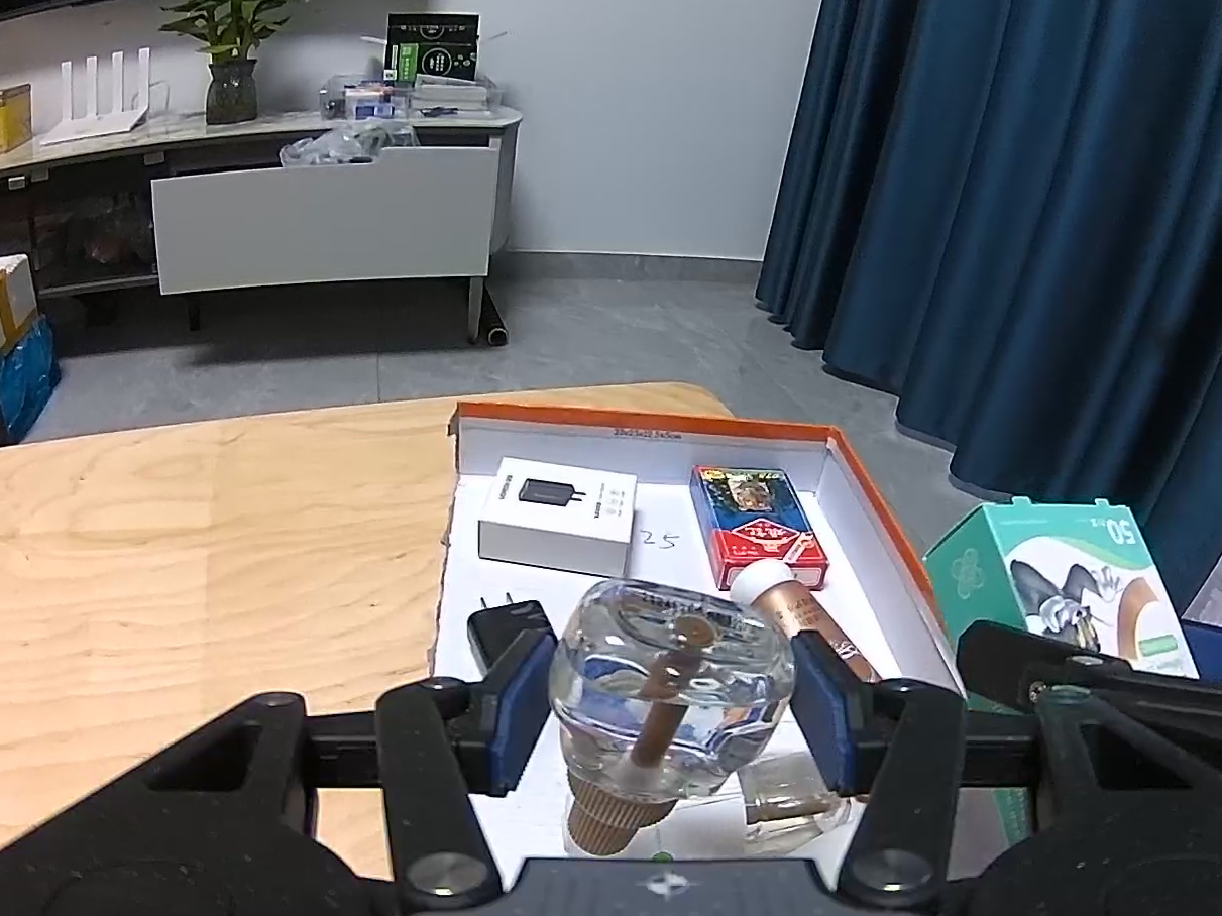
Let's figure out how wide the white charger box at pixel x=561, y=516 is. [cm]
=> 7.6 cm.
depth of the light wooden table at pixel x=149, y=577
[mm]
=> 319 mm.
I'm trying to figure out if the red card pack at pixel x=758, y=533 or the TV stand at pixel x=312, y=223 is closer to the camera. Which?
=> The red card pack.
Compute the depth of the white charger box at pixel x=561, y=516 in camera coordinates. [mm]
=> 374 mm.
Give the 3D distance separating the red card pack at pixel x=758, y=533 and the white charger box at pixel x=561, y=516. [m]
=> 0.105 m.
